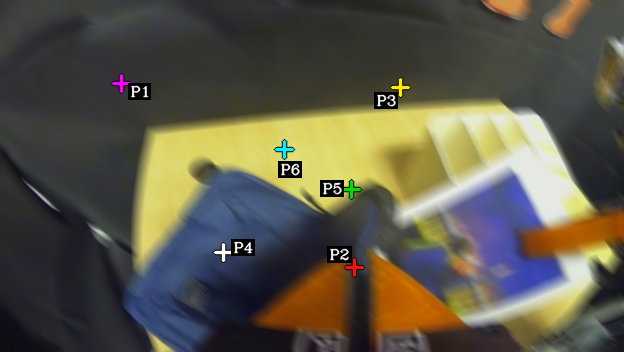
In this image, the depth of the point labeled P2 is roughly 12.7 cm.
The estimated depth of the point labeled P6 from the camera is 61.9 cm.
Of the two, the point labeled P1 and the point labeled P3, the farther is the point labeled P3.
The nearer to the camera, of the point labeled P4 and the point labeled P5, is the point labeled P4.
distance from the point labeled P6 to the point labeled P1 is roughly 40.8 cm
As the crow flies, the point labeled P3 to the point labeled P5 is 33.4 cm.
